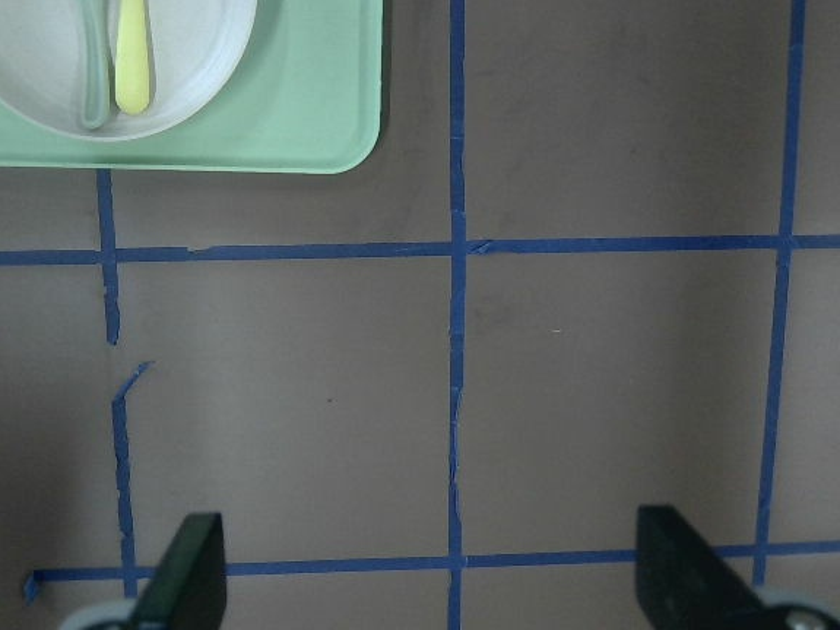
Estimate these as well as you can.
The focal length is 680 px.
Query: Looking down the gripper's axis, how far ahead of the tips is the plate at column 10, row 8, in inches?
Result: around 12.0 in
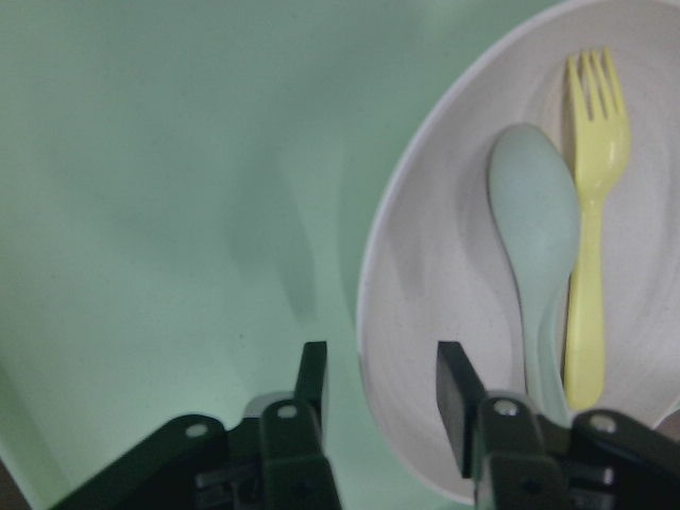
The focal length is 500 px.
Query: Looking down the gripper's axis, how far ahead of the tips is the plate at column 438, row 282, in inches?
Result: around 1.4 in
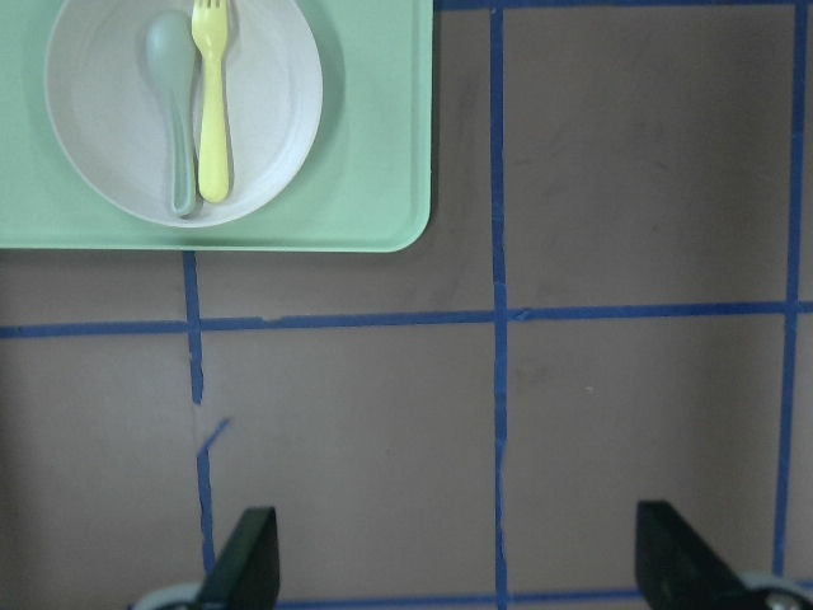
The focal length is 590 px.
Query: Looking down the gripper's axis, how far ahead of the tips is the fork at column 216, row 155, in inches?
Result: around 11.7 in
